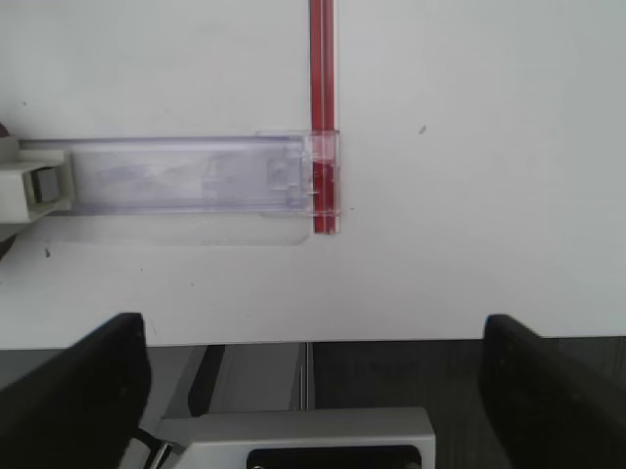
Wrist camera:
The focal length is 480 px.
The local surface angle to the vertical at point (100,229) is 90°.
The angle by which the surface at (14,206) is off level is 6°.
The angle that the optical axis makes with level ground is 74°.
